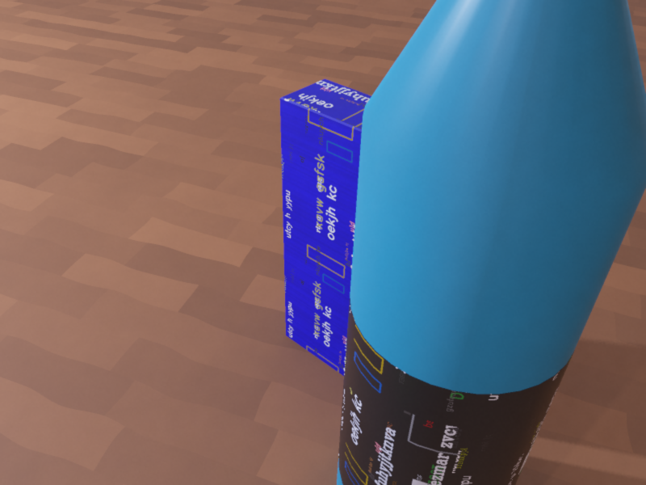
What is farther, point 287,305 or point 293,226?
point 287,305

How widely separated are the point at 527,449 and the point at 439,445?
0.046 metres

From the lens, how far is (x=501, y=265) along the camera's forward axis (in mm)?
157

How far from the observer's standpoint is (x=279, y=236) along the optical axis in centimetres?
51.1

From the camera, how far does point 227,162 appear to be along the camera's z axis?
61.2cm

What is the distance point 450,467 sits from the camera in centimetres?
21.9

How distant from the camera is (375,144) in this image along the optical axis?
16.5cm

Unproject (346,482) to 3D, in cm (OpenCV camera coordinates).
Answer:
(1.2, 11.7, 27.8)

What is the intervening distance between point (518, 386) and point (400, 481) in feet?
0.246

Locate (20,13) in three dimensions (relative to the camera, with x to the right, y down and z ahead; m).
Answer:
(-0.530, -0.401, 0.997)

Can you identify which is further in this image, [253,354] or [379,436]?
[253,354]

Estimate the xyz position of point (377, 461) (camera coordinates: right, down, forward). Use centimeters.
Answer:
(2.3, 9.2, 23.8)

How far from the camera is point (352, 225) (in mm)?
310

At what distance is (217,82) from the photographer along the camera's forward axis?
778 millimetres

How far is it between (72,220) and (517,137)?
47.2cm

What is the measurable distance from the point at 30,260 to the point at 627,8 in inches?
18.47

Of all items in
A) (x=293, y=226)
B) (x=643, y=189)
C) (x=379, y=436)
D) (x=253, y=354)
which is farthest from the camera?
(x=253, y=354)

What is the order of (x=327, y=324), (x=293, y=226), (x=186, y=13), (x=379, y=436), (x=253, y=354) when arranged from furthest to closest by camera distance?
(x=186, y=13)
(x=253, y=354)
(x=327, y=324)
(x=293, y=226)
(x=379, y=436)

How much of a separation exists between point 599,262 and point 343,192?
0.518 feet

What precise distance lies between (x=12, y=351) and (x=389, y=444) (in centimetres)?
30.0

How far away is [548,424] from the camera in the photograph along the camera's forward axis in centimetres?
36.3

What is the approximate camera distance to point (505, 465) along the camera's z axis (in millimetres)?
225
